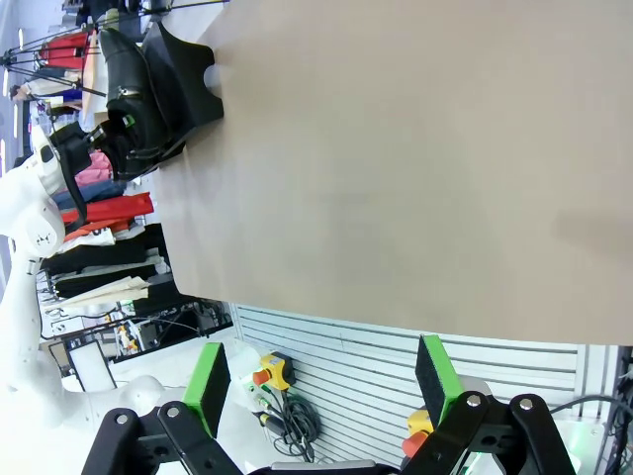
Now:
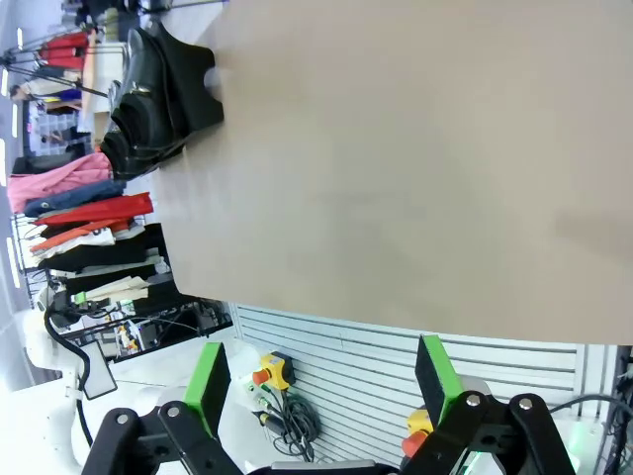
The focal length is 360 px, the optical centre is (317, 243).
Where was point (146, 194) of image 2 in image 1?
[147, 194]
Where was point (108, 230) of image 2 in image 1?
[108, 230]
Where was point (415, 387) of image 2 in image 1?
[415, 387]
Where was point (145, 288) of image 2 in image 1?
[146, 288]
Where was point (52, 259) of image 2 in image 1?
[52, 259]
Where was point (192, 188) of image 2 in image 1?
[192, 188]
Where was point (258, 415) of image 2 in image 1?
[258, 415]
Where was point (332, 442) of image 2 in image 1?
[332, 443]
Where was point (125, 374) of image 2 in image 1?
[124, 374]
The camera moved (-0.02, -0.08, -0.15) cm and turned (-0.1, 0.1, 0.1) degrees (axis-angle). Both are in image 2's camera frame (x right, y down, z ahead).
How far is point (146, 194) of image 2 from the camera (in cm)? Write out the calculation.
In image 1: (147, 194)
Lens distortion: too large to triangulate
Estimated depth ≈ 205.6 cm
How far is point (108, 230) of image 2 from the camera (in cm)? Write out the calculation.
In image 1: (108, 230)
Lens distortion: too large to triangulate
Estimated depth ≈ 180.9 cm
